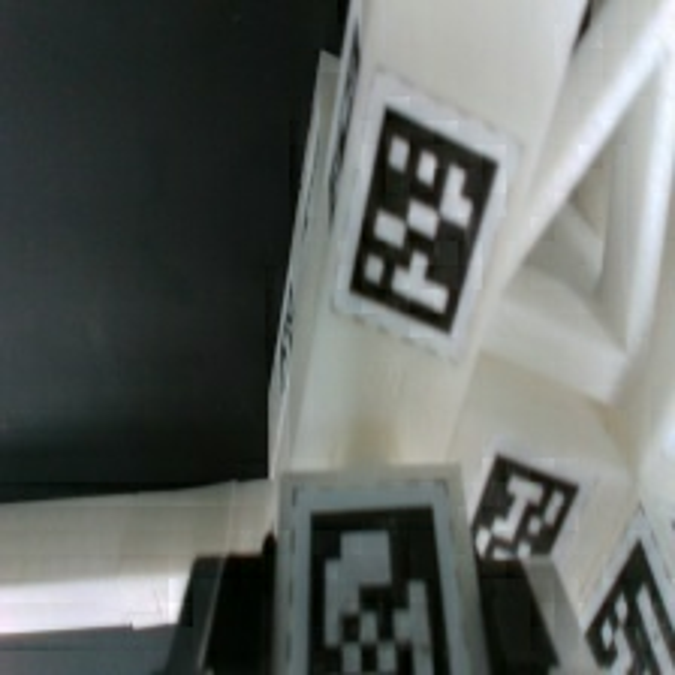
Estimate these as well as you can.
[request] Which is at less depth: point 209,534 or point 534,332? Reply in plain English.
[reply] Point 534,332 is closest.
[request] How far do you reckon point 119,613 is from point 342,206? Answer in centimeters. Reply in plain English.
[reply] My estimate is 20 centimetres.
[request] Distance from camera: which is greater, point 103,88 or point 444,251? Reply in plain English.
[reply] Point 103,88 is further away.
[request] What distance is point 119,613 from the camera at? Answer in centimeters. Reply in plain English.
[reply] 23 centimetres from the camera.
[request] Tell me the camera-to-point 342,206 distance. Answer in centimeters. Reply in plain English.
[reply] Close to 8 centimetres.
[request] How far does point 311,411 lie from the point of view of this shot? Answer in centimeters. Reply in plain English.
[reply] Around 10 centimetres.
